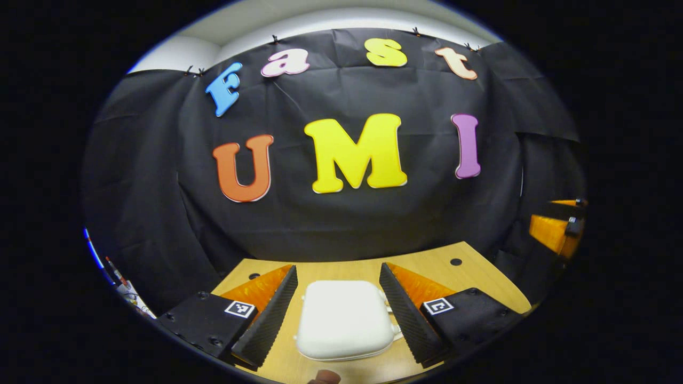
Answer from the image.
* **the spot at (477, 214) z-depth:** 60cm
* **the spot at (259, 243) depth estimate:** 67cm
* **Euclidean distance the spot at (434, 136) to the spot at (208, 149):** 95cm
